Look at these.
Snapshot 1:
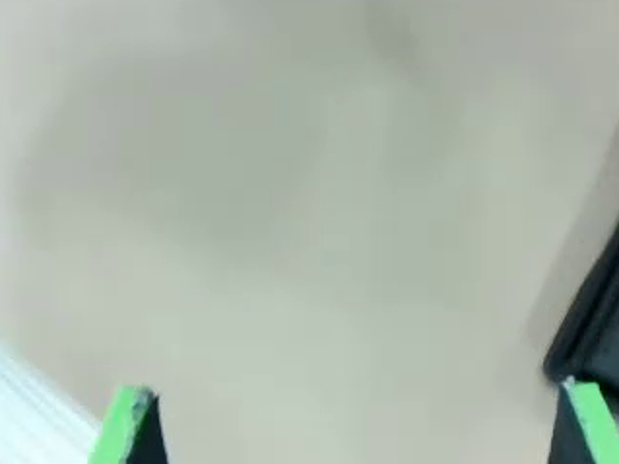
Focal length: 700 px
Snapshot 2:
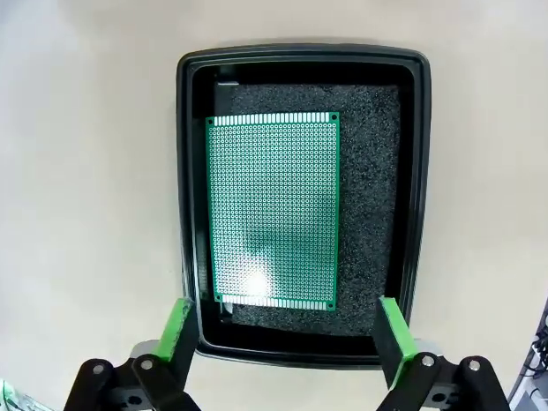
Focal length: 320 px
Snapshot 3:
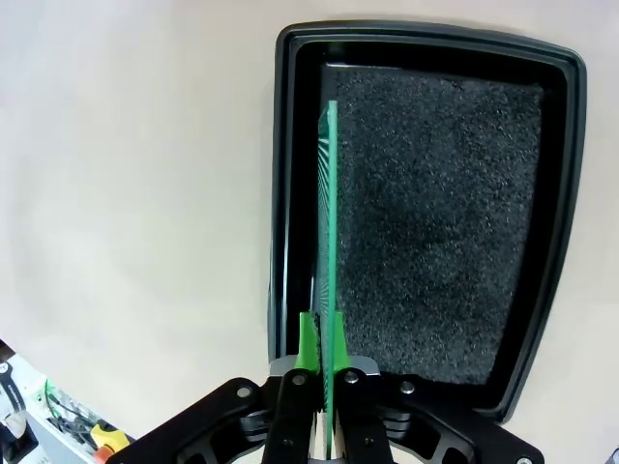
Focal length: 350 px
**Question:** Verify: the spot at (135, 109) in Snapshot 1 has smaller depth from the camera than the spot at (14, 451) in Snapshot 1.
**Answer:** Yes

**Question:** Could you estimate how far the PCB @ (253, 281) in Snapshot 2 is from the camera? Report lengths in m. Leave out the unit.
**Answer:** 0.193

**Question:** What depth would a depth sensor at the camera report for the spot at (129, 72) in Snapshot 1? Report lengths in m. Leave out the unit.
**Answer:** 0.506

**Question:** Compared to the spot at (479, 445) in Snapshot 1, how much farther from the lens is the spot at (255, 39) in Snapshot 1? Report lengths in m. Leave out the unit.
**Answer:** 0.079

